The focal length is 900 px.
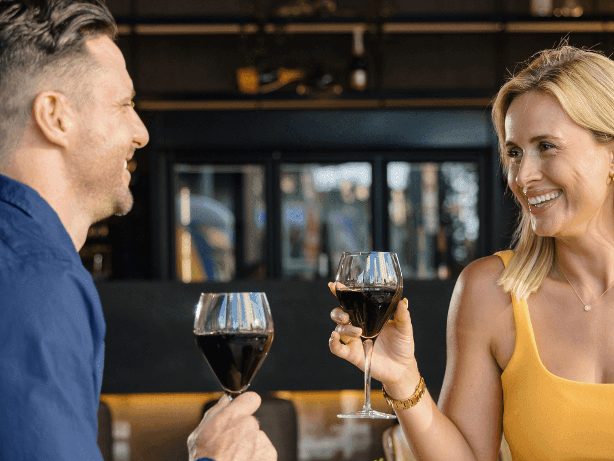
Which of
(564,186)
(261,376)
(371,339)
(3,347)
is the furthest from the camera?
(261,376)

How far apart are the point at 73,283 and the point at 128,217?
204 inches

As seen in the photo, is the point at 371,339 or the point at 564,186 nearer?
the point at 371,339

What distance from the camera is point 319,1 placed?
18.5ft

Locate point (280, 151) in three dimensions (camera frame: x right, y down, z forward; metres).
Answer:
(-0.16, -0.47, 5.41)

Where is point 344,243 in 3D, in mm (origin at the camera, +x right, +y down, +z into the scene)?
(226, 76, 5378)

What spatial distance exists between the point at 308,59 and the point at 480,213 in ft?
5.26

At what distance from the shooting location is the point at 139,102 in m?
5.61

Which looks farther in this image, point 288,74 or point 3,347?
point 288,74

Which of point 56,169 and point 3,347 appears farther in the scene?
point 56,169

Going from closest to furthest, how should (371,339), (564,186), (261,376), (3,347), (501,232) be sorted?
1. (3,347)
2. (371,339)
3. (564,186)
4. (261,376)
5. (501,232)

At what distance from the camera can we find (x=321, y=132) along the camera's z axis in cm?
539

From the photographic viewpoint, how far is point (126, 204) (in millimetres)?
1069

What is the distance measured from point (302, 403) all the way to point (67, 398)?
3.03 metres

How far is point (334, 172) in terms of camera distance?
17.8 feet

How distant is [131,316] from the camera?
3541 millimetres

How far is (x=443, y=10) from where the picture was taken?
6201mm

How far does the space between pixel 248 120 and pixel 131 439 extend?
2275 mm

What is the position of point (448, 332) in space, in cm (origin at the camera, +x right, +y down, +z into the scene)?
(26, 19, 165)

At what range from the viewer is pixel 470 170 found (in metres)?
5.42

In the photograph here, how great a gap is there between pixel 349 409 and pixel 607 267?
236 cm

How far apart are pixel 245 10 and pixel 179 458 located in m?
3.43

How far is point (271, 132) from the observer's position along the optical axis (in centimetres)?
538
